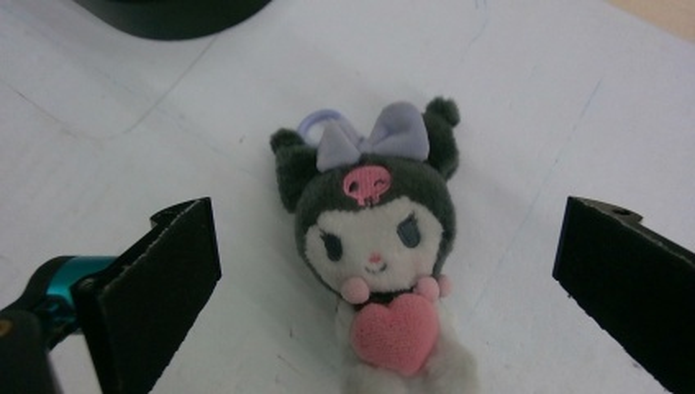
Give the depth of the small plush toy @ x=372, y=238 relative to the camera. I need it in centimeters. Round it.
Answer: 13 cm.
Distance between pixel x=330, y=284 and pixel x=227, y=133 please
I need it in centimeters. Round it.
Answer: Straight line: 11 cm.
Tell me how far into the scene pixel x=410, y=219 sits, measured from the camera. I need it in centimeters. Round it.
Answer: I'd estimate 13 cm.
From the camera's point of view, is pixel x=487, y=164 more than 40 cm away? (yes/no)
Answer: no
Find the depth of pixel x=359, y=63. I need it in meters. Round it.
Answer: The depth is 0.21 m.
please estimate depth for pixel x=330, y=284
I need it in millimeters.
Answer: Estimated at 137 mm.
